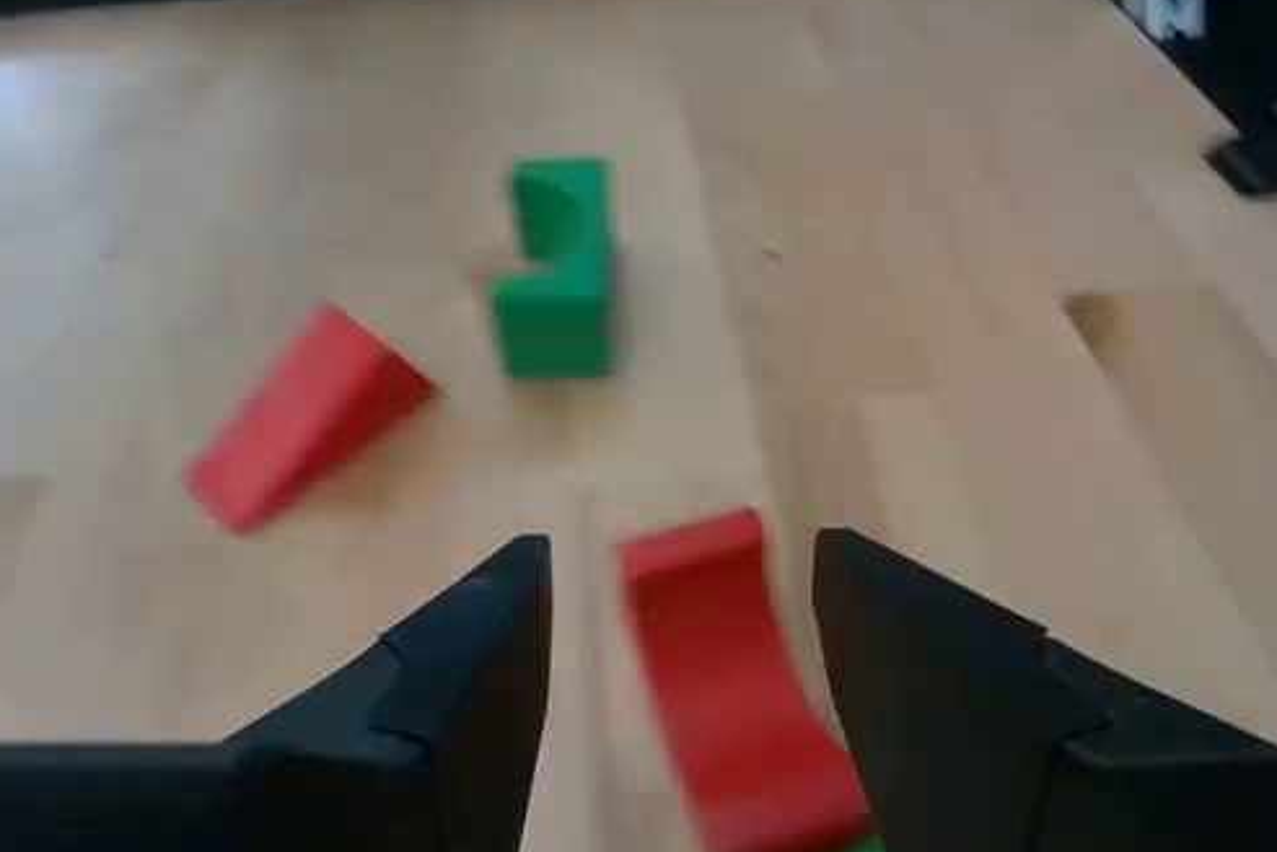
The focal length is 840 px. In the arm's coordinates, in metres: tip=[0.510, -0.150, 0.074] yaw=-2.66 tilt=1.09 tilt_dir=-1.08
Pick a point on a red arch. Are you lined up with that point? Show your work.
Red arch: pixel (723, 684)
Where the gripper would land if it went straight down: (669, 766)
Error right in the picture ≈ 0.011 m
Error up in the picture ≈ 0.015 m
Picture right, in the arm's axes = (cos(yaw), sin(yaw)) = (cos(-2.66), sin(-2.66)) = (-0.886, -0.463)
Picture up, in the arm's axes = (-sin(yaw), cos(yaw)) = (0.463, -0.886)
Move = error right × picture right + error up × picture up = 0.011 × (-0.886, -0.463) + 0.015 × (0.463, -0.886) = (-0.003, -0.018) m
Target = tip + move = (0.510, -0.150) + (-0.003, -0.018) = (0.507, -0.168) m
Distance to move = √((-0.003)² + (-0.018)²) = 0.018 m
Lined up (within 0.02 m)? 0.018 < 0.02, so yes
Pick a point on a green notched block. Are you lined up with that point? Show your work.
Green notched block: pixel (555, 270)
Where the gripper would land if it went straight down: (669, 766)
Error right in the picture ≈ -0.024 m
Error up in the picture ≈ 0.119 m
Picture right, in the arm's axes = (cos(yaw), sin(yaw)) = (cos(-2.66), sin(-2.66)) = (-0.886, -0.463)
Picture up, in the arm's axes = (-sin(yaw), cos(yaw)) = (0.463, -0.886)
Move = error right × picture right + error up × picture up = -0.024 × (-0.886, -0.463) + 0.119 × (0.463, -0.886) = (0.076, -0.094) m
Target = tip + move = (0.510, -0.150) + (0.076, -0.094) = (0.586, -0.244) m
Distance to move = √(0.076² + (-0.094)²) = 0.121 m
Lined up (within 0.02 m)? 0.121 ≥ 0.02, so no
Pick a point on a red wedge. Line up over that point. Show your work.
Red wedge: pixel (306, 415)
Where the gripper would land if it went straight down: (669, 766)
Error right in the picture ≈ -0.087 m
Error up in the picture ≈ 0.087 m
Picture right, in the arm's axes = (cos(yaw), sin(yaw)) = (cos(-2.66), sin(-2.66)) = (-0.886, -0.463)
Picture up, in the arm's axes = (-sin(yaw), cos(yaw)) = (0.463, -0.886)
Move = error right × picture right + error up × picture up = -0.087 × (-0.886, -0.463) + 0.087 × (0.463, -0.886) = (0.117, -0.037) m
Target = tip + move = (0.510, -0.150) + (0.117, -0.037) = (0.627, -0.187) m
Distance to move = √(0.117² + (-0.037)²) = 0.123 m
Lined up before moving (within 0.02 m)? 0.123 ≥ 0.02, so no
